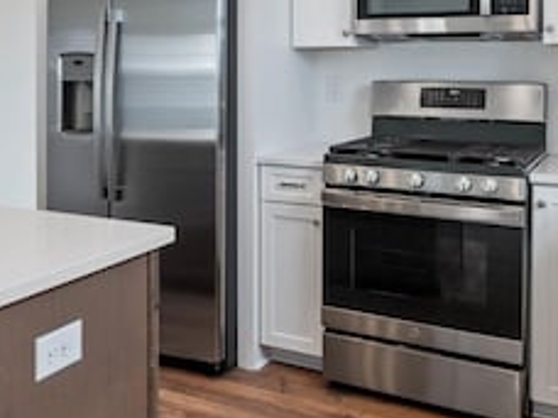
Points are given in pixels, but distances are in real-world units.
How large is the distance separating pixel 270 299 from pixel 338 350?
377 mm

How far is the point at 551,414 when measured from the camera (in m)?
2.86

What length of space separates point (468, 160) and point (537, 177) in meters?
0.24

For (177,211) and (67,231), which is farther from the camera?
(177,211)

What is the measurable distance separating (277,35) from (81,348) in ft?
6.58

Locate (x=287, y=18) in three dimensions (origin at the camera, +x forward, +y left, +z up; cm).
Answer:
(326, -4, 84)

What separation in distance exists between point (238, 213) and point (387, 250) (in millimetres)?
637

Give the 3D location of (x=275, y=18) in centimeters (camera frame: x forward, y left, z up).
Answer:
(318, 2, 82)

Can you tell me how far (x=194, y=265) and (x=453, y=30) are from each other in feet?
4.58

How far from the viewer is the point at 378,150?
9.86ft

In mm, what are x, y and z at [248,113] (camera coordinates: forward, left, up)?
(3079, 128, 398)

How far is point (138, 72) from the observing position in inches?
121

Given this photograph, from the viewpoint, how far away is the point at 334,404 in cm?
297

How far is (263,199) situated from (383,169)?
0.57 metres

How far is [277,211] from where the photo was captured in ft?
10.4

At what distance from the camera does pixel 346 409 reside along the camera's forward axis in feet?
9.63

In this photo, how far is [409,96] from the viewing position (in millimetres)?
3348

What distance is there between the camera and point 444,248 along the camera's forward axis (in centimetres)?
279

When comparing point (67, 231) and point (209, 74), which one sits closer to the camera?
point (67, 231)

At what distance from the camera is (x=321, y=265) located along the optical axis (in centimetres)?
308
